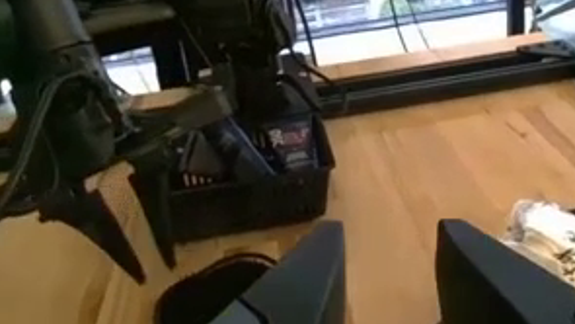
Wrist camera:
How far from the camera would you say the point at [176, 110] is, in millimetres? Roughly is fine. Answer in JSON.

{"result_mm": 409}

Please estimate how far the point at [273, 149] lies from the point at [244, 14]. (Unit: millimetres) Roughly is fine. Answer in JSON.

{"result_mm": 158}

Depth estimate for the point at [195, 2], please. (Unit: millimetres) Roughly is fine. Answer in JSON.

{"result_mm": 642}

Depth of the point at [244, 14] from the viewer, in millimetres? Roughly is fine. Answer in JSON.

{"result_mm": 634}

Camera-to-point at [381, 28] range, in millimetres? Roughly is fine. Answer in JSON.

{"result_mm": 3606}

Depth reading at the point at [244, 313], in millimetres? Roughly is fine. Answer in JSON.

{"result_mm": 72}

